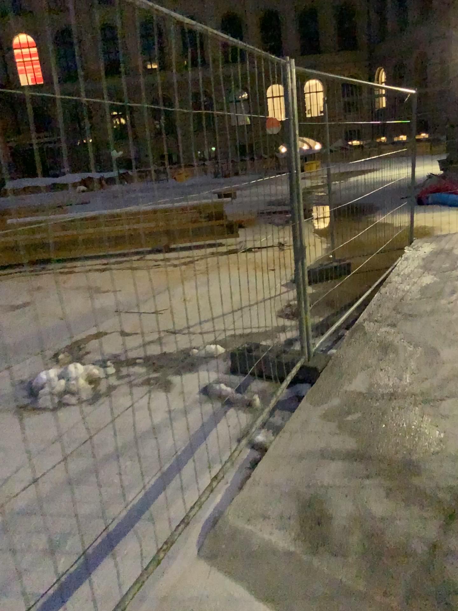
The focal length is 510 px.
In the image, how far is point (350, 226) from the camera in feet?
13.3

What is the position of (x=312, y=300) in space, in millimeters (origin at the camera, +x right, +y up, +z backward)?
(568, -13, -3408)

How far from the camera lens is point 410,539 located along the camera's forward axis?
6.14ft

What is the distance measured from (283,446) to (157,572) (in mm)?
918

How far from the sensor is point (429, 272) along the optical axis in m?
4.76

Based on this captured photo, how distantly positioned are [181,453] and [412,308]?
8.60ft

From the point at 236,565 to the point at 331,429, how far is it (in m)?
0.96

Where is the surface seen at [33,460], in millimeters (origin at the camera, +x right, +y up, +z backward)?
(-1019, -848, -2658)

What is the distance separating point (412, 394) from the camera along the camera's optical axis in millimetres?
2848

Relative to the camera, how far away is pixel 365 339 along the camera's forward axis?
3684 mm

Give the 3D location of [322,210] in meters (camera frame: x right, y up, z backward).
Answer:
(0.62, 0.59, -3.36)

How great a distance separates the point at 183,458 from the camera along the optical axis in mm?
2096

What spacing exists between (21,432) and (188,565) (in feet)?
2.93

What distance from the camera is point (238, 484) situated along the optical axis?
91.0 inches

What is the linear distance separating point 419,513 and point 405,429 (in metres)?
0.60

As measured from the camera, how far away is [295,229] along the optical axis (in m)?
2.33

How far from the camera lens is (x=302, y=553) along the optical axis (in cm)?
188
